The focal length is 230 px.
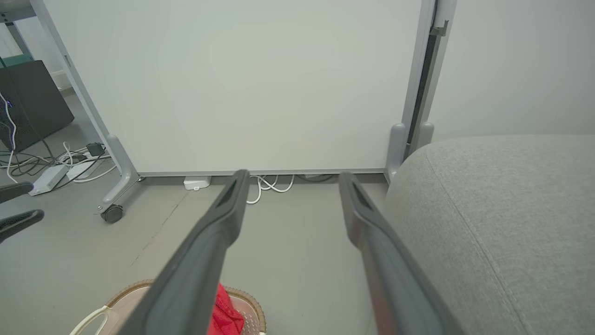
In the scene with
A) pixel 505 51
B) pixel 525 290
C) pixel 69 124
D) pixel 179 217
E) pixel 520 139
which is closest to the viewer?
pixel 525 290

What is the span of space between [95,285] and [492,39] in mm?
1188

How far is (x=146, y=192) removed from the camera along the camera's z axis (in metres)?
0.896

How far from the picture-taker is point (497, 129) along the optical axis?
653mm

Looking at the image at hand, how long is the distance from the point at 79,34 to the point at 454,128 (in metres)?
1.107

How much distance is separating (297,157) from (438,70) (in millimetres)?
468

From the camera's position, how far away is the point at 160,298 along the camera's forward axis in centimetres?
5.5

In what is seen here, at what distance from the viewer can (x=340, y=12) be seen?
52.6 centimetres

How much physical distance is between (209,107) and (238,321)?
565mm

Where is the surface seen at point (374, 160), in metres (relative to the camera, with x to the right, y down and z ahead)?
(0.263, -0.015, 0.756)

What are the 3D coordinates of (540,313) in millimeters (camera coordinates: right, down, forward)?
(188, 114, 159)

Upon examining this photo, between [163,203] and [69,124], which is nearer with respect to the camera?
[163,203]

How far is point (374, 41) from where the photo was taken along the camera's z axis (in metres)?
0.555

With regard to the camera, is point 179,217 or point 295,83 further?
point 179,217

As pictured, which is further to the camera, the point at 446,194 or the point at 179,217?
the point at 179,217

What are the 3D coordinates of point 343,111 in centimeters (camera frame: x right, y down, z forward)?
(14.0, -15.8, 66.6)

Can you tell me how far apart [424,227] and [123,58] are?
0.832m

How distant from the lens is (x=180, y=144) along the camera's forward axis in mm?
782

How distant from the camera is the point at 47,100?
1.443 metres

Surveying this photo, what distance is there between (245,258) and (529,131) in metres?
0.906

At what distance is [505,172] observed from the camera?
27.8 centimetres

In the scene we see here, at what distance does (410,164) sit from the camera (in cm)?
40.0

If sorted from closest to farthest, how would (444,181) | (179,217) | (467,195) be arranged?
(467,195) < (444,181) < (179,217)
